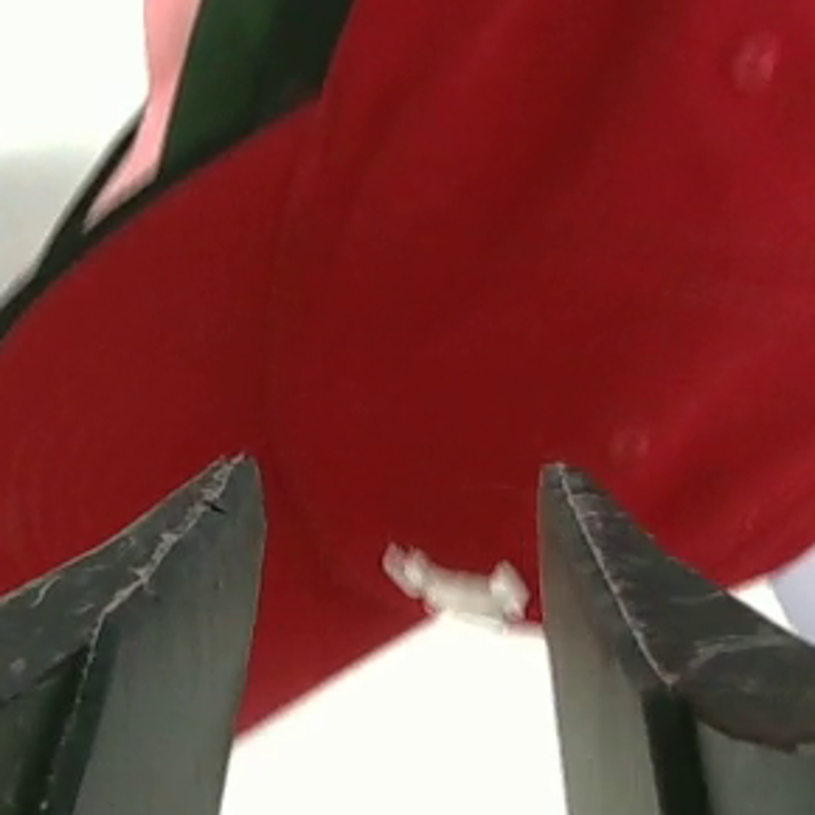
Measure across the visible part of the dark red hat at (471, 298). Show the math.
Real size ≈ 13.7 cm
Edges: (283, 119), (761, 575)
Size in pixels = √((761 - 283)² + (575 - 119)²) = 661 px
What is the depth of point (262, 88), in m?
0.24
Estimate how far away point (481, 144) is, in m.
0.21
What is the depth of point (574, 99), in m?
0.20
